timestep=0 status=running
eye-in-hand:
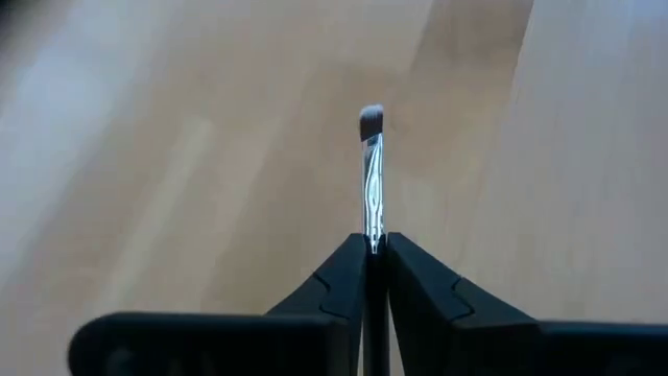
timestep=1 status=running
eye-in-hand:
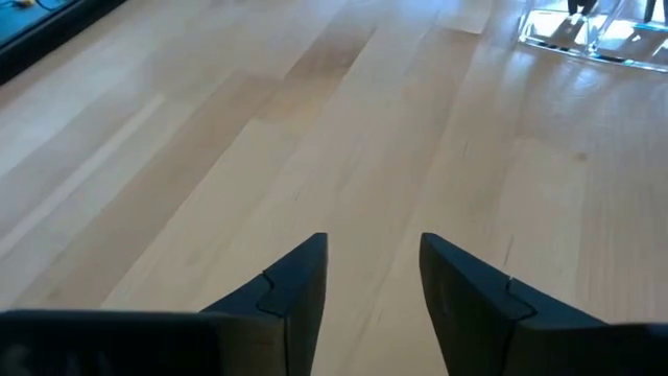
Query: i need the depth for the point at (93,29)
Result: Approximately 35.5cm
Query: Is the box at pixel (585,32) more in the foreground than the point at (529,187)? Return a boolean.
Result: False
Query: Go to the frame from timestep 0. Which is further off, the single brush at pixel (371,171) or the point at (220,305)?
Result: The point at (220,305)
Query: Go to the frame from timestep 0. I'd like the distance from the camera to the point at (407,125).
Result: Approximately 16.1cm
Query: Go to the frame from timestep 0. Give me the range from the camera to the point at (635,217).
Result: Approximately 13.8cm
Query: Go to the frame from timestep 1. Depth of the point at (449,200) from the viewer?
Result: Approximately 21.3cm
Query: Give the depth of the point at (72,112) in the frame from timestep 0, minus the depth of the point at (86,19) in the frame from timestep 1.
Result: -17.6cm
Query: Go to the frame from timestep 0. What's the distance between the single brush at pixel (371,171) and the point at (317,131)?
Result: Approximately 5.9cm
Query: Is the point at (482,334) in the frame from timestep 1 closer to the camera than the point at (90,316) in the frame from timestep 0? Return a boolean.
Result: True
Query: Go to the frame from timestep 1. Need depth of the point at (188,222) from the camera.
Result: Approximately 21.5cm
